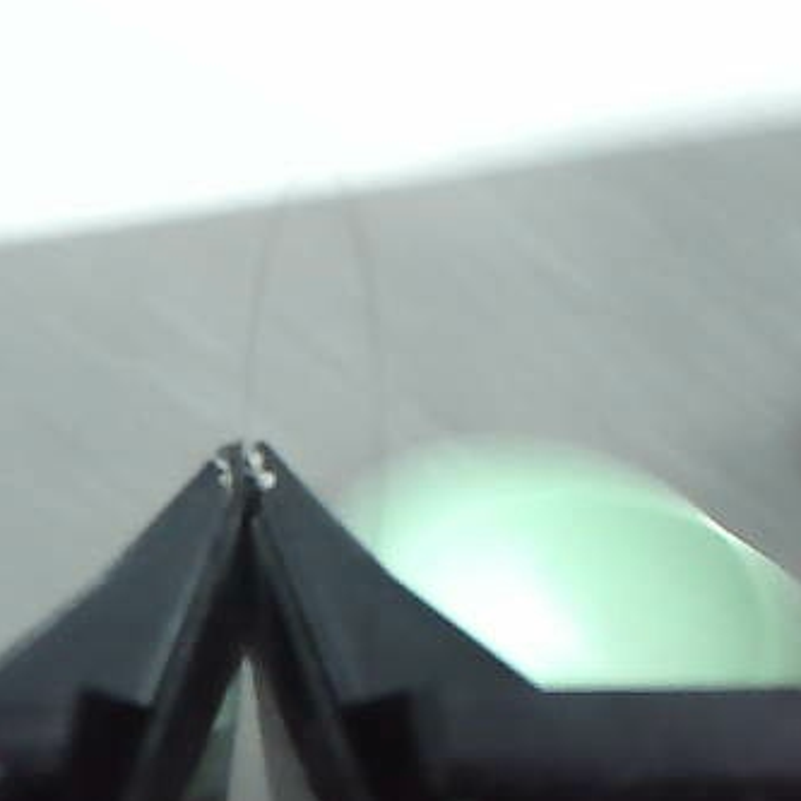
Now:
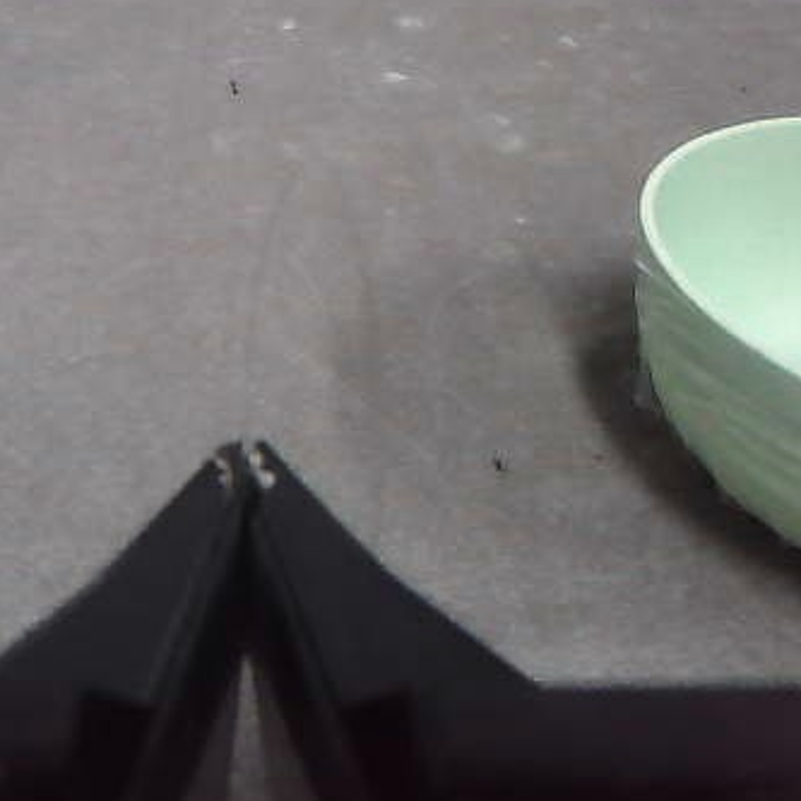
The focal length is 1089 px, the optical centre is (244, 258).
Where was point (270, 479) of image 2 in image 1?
on the gripper
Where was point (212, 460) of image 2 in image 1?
on the gripper
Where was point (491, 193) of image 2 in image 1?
hidden
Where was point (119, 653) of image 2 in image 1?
on the gripper
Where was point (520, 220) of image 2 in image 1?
hidden
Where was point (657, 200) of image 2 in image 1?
hidden
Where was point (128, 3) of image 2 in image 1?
out of view
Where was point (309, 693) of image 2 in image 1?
on the gripper
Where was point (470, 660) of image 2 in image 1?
on the gripper
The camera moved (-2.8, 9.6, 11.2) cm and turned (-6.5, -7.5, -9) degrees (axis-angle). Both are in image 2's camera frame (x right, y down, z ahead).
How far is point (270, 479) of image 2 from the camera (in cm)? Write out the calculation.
Same point in image 1: it moves with the camera, so can't triangulate
Depth by eye ≈ 11.7 cm
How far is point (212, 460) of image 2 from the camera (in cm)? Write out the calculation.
Same point in image 1: it moves with the camera, so can't triangulate
Depth by eye ≈ 12.1 cm
